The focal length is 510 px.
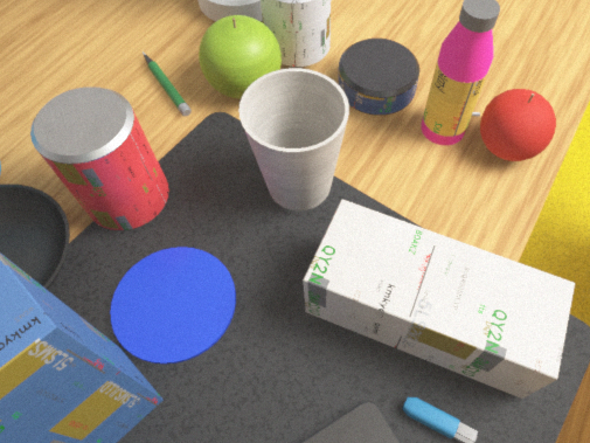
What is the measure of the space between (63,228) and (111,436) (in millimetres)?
179

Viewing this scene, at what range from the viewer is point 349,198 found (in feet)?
1.583

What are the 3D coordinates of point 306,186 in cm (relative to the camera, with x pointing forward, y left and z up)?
(43.3, -1.1, 3.0)

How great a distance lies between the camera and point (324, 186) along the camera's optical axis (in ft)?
1.477

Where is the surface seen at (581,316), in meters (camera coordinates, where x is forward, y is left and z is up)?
(1.197, -0.709, -0.234)

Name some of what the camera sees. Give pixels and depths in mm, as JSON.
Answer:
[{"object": "box", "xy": [439, 299], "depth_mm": 355}, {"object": "jar", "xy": [297, 0], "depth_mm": 491}, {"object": "can", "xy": [102, 157], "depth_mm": 386}]

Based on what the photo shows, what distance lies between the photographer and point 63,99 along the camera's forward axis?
408mm

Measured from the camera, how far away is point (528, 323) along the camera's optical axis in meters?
0.343

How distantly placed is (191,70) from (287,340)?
323 mm

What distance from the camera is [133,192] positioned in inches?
17.07

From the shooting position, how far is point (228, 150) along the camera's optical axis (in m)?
0.516

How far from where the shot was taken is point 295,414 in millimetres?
390

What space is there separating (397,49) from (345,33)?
0.091m

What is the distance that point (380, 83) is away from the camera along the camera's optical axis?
1.664ft
